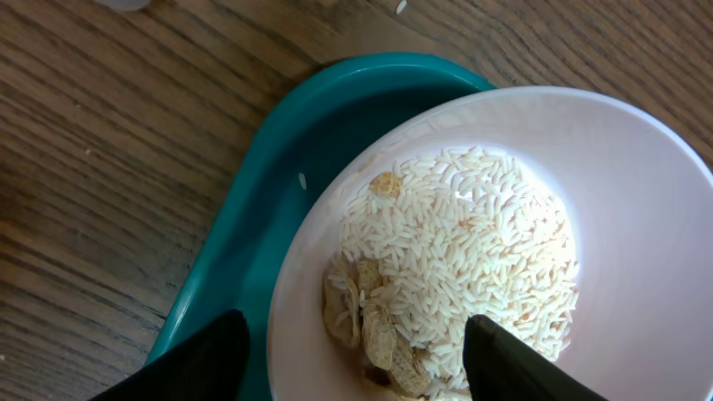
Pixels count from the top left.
Shift the hand to face the teal tray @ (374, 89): how much over and up or down?
=> 0.006 meters to the right, then 0.054 meters up
The white bowl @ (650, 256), left of the hand or right of it?
=> right
Along the approach direction, how far must the gripper still advance to reach the teal tray?
=> 0.043 meters
Compute the up-down displacement of the white bowl from the gripper's pointing axis in the gripper's frame.
=> 0.010 meters up
